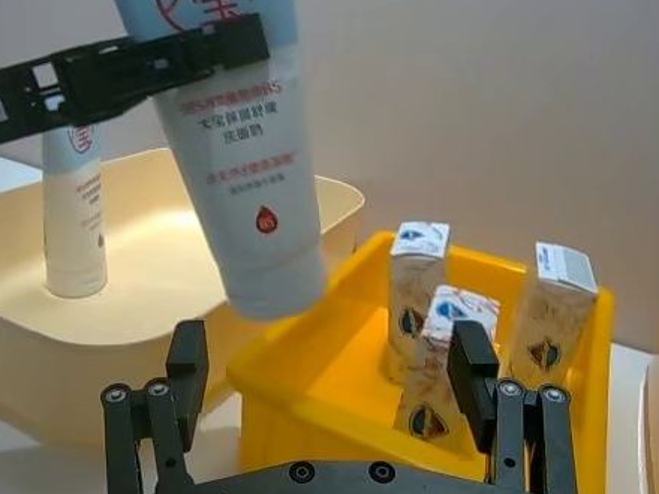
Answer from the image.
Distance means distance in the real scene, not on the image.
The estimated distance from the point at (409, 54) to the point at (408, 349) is 261 mm.
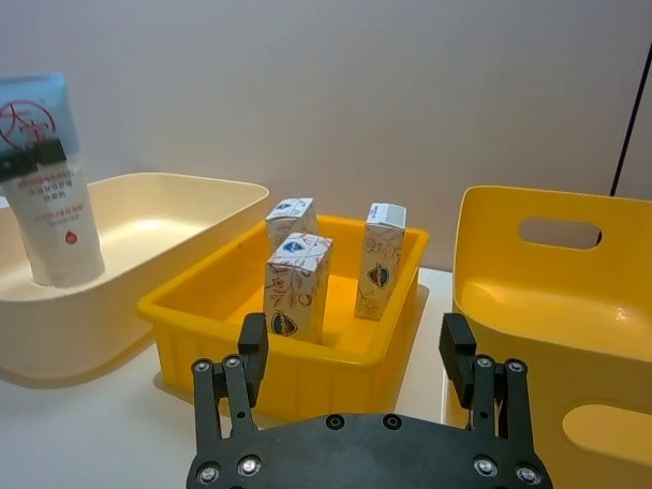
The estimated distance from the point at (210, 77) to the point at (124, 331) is 357 mm.
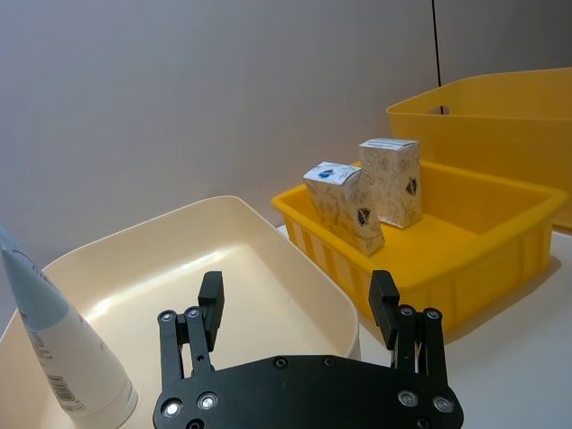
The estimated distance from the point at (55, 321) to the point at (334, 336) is 197 mm.
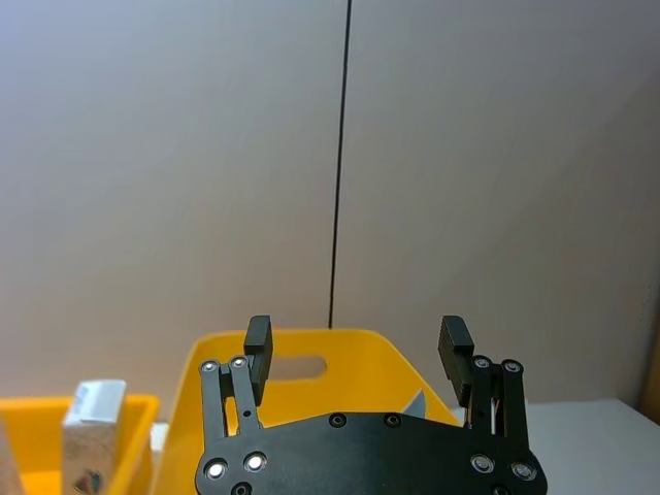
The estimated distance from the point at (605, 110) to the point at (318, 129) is 340 mm.
